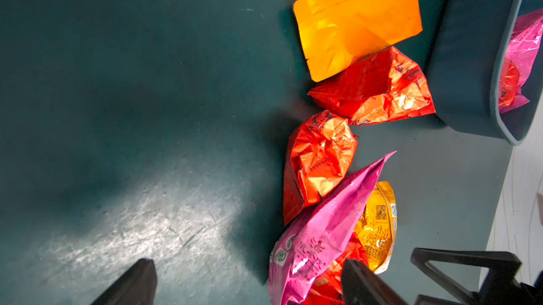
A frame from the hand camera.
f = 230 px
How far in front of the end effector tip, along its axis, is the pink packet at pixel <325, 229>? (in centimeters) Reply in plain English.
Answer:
Estimated 5.4 cm.
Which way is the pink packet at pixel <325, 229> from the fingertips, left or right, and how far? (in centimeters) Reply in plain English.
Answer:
5.1 cm to the right to line up with the pink packet at pixel <325, 229>.
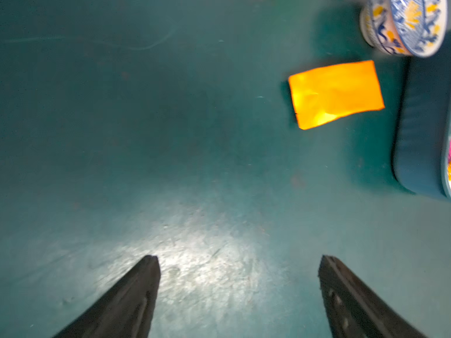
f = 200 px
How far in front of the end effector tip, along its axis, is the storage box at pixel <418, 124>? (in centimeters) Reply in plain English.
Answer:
Estimated 19.7 cm.
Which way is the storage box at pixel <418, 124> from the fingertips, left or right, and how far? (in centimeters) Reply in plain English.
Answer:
24.2 cm to the right to line up with the storage box at pixel <418, 124>.
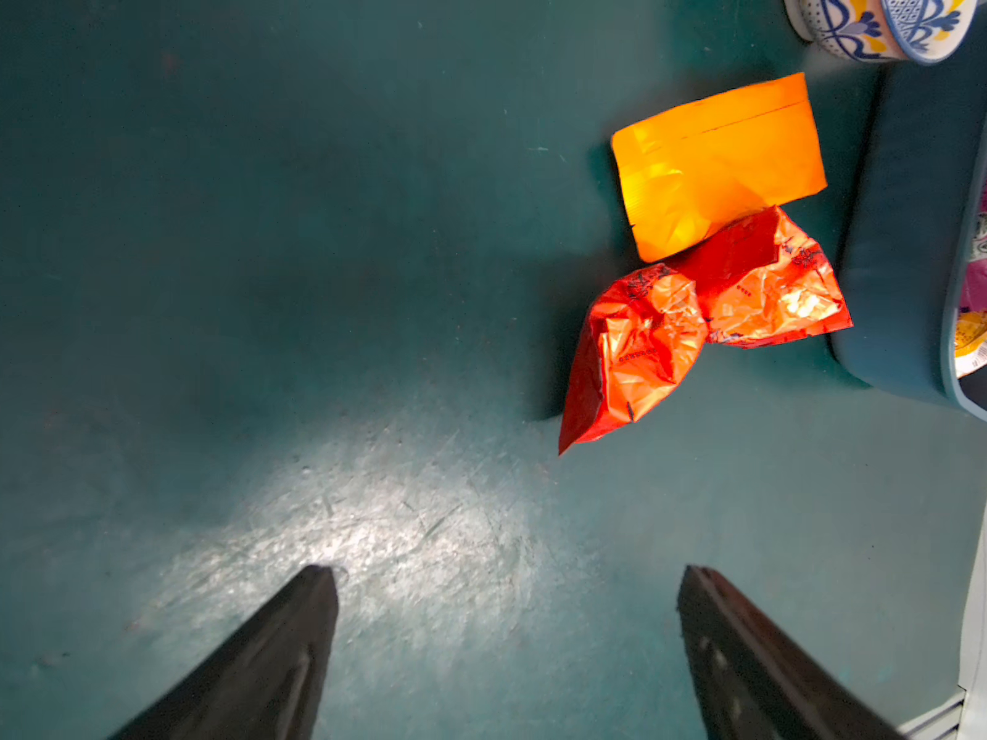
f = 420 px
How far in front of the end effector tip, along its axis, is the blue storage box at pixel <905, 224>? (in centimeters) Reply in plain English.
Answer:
Estimated 18.7 cm.
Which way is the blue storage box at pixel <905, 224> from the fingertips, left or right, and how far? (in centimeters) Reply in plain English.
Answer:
22.9 cm to the right to line up with the blue storage box at pixel <905, 224>.
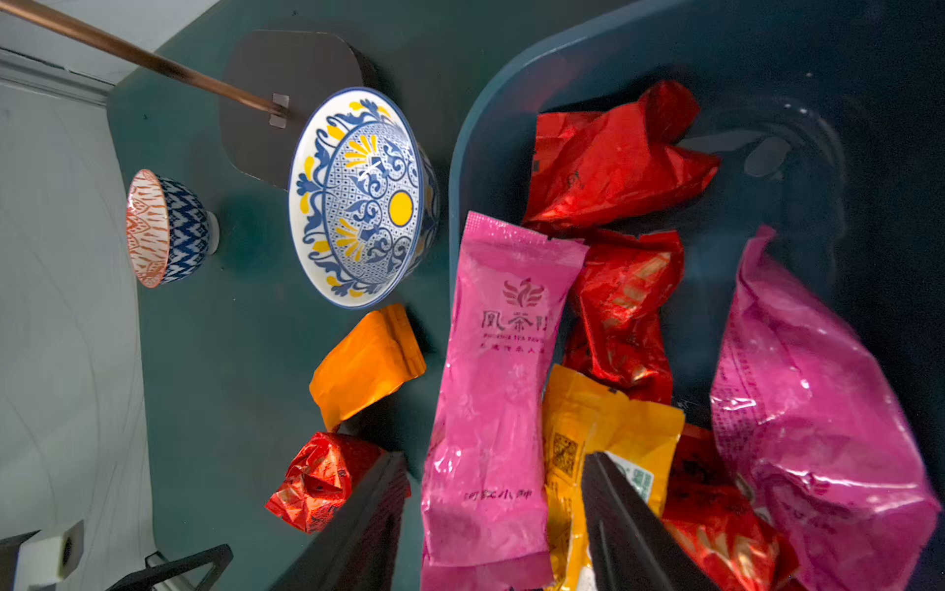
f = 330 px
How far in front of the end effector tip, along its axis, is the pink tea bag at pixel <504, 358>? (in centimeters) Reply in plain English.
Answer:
Estimated 4.6 cm.
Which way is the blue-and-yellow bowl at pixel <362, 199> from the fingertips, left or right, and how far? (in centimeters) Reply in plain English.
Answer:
8.4 cm to the left to line up with the blue-and-yellow bowl at pixel <362, 199>.
